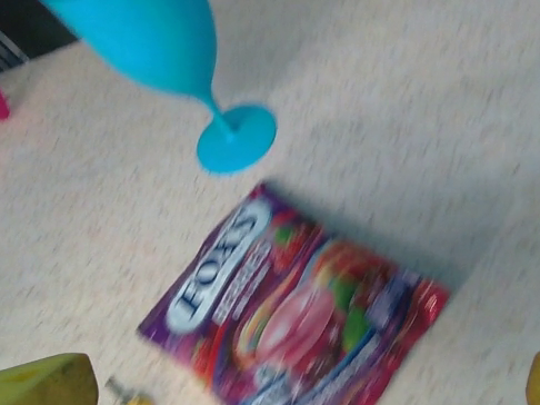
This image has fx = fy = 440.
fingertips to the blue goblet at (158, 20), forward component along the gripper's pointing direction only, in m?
approx. 0.191 meters

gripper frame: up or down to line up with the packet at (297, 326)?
down

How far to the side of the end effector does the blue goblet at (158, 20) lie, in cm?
left 8.2 centimeters

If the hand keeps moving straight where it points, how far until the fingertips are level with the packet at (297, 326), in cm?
approx. 11.5 centimeters

